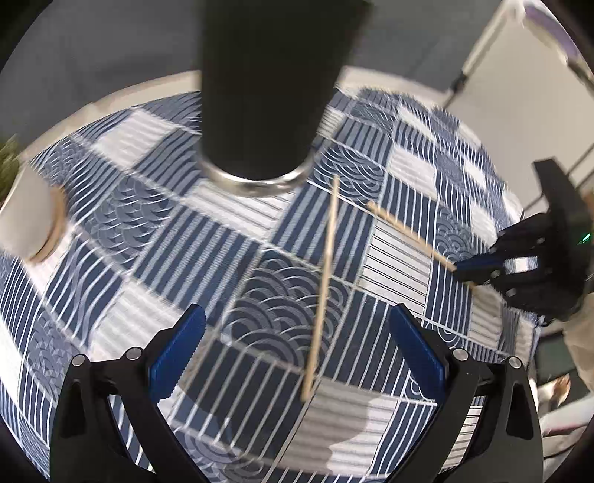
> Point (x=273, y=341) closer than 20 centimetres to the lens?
yep
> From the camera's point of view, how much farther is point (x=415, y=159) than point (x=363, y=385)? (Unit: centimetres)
12.9
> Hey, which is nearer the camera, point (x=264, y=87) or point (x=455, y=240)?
point (x=264, y=87)
